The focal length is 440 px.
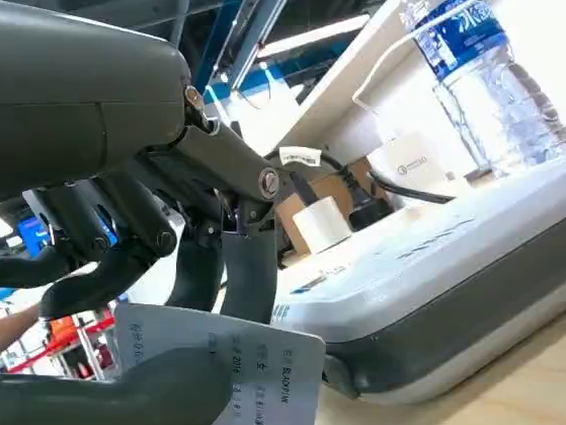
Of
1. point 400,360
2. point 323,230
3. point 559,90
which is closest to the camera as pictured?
point 400,360

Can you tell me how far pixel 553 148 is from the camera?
14.49 inches

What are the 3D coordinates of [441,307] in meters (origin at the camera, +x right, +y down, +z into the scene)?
(0.039, 0.023, 0.111)

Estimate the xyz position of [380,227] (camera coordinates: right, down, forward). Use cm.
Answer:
(7.4, 1.2, 34.4)

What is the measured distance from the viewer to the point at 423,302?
4.37 inches

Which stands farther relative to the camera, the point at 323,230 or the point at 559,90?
the point at 559,90

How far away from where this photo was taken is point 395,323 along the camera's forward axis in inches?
4.34

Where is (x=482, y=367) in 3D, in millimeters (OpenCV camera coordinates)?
(51, 40, 117)

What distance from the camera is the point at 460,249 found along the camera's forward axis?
11.6cm

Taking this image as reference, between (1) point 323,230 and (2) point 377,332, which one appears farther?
(1) point 323,230

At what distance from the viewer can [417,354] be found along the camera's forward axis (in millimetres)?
109

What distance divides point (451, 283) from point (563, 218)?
36 mm

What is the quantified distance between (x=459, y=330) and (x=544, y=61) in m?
0.63

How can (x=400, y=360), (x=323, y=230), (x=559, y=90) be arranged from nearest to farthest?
(x=400, y=360), (x=323, y=230), (x=559, y=90)

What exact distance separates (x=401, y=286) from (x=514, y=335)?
0.03 metres

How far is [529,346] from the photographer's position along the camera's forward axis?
0.12 meters

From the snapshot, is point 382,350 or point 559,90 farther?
point 559,90

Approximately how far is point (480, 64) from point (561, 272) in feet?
1.02

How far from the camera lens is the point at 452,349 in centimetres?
11.0

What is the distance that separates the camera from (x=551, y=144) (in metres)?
0.37

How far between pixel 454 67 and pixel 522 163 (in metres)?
0.10

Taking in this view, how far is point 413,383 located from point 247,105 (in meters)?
4.66

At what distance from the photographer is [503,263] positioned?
0.12m
